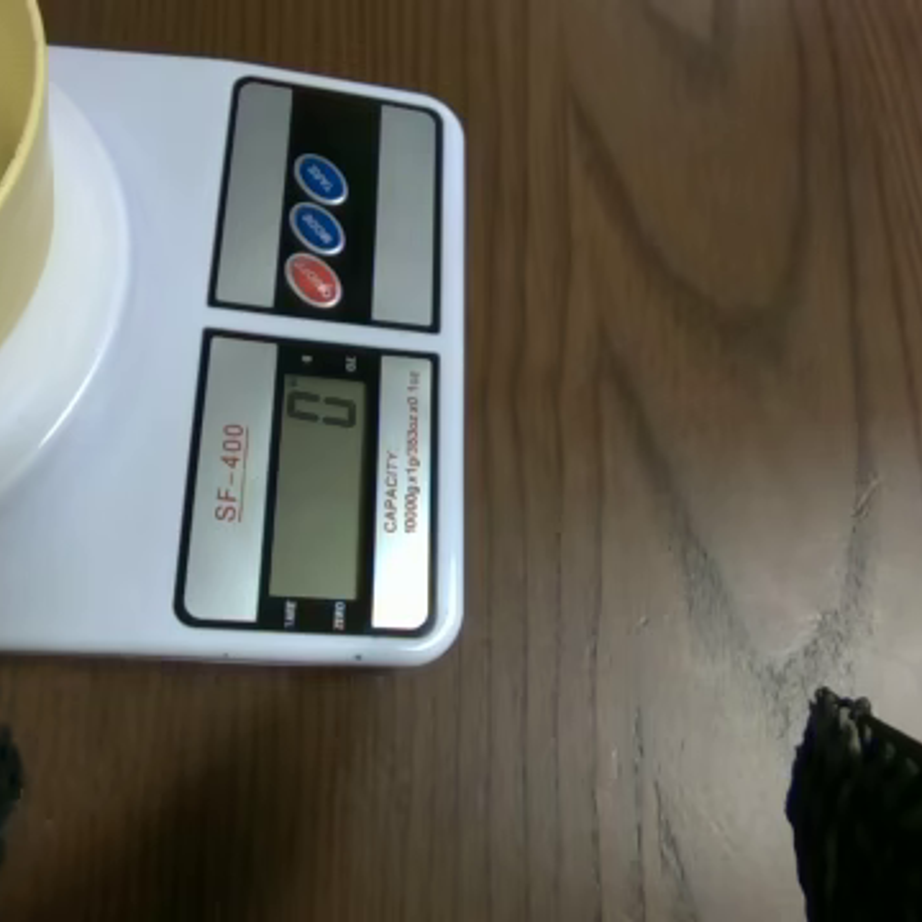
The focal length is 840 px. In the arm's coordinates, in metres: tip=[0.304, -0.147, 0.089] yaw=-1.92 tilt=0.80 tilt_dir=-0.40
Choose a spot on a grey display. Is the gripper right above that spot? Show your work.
Grey display: pixel (323, 400)
Spot straight below the gripper: (383, 757)
Gap right in the picture ≈ -0.016 m
Gap up in the picture ≈ 0.078 m
Picture right, in the arm's axes = (cos(yaw), sin(yaw)) = (cos(-1.92), sin(-1.92)) = (-0.342, -0.940)
Picture up, in the arm's axes = (-sin(yaw), cos(yaw)) = (0.940, -0.342)
Move = gap right × picture right + gap up × picture up = -0.016 × (-0.342, -0.940) + 0.078 × (0.940, -0.342) = (0.079, -0.012) m
New position = tip + move = (0.304, -0.147) + (0.079, -0.012) = (0.383, -0.159) m
Distance to move = √(0.079² + (-0.012)²) = 0.080 m
Lined up (within 0.02 m)? 0.080 ≥ 0.02, so no
